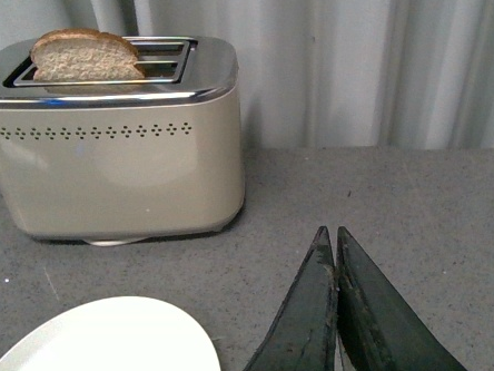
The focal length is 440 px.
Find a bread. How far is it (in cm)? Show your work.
Location: (77, 55)
Endpoints: (30, 55), (136, 55)
Size in pixels = 136 - 30 = 106 px
Physical size ~ 9.2 cm
Distance from the camera = focal length * physical size / size in pixels = 440 * 9.2 / 106 = 38.2 cm
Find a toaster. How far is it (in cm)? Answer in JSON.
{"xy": [109, 162], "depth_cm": 41.7}
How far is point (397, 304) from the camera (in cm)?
7.4
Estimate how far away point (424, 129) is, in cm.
66.2
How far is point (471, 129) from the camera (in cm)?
68.1
